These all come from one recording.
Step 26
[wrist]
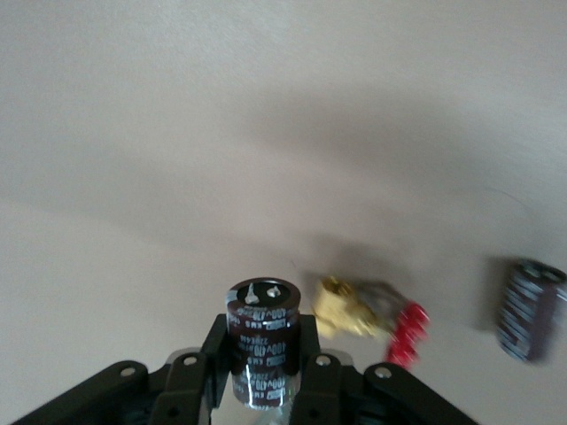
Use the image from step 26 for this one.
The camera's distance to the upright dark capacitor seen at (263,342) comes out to 0.132 m.
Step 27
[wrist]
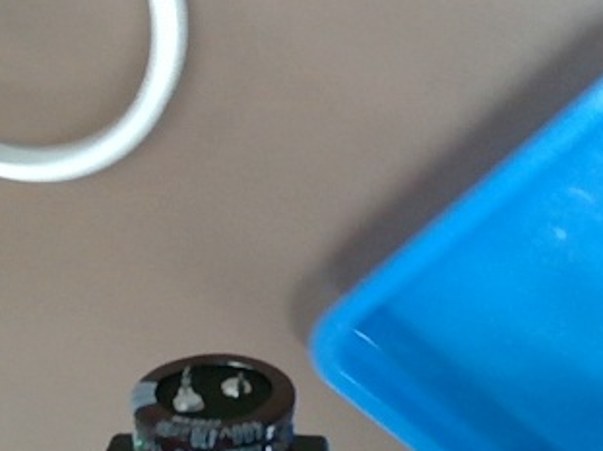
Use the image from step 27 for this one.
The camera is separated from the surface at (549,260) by 0.423 m.
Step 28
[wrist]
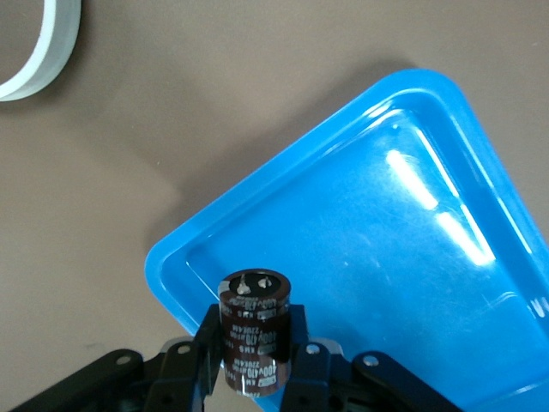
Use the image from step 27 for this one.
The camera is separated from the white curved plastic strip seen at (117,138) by 0.375 m.
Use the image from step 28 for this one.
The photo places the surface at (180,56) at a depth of 0.233 m.
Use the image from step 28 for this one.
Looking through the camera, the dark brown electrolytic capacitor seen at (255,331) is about 0.132 m away.
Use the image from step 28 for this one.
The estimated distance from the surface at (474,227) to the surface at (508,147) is 0.062 m.
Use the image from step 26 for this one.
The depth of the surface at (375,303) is 0.253 m.
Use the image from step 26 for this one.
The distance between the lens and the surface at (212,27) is 0.200 m.
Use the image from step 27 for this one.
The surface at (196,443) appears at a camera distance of 0.130 m.
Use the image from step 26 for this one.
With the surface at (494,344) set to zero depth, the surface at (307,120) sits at -0.044 m.
